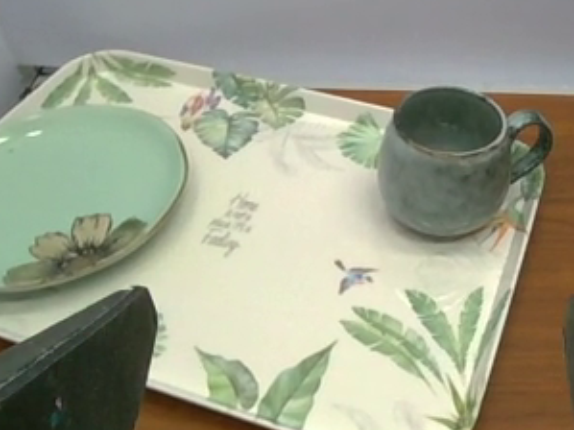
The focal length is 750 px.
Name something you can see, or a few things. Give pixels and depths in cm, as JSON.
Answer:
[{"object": "glazed green plate", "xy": [50, 192], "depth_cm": 60.2}, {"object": "round grey mug", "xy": [448, 160], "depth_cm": 48.1}, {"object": "floral tray", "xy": [331, 319], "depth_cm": 50.5}]

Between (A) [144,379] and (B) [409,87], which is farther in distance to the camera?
(B) [409,87]

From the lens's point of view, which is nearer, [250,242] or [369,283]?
[369,283]

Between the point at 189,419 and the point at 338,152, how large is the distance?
25.4cm

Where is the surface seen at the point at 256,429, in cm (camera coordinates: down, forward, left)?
(12.8, 46.0, 1.7)

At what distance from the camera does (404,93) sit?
70.1cm

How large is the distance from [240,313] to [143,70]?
12.19 inches

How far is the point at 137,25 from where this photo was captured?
0.728 m

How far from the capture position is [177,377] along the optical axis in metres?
0.485

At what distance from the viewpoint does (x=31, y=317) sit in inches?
20.72

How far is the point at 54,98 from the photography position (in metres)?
0.703

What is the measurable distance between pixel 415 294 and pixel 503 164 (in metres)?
0.109

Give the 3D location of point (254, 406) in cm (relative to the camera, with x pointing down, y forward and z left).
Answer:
(11.6, 46.5, 1.8)

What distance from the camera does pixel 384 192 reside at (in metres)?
0.536

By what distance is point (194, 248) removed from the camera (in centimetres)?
55.8

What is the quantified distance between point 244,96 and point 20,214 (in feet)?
0.705

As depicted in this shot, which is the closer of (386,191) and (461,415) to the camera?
(461,415)

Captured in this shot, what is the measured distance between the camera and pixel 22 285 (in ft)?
1.719
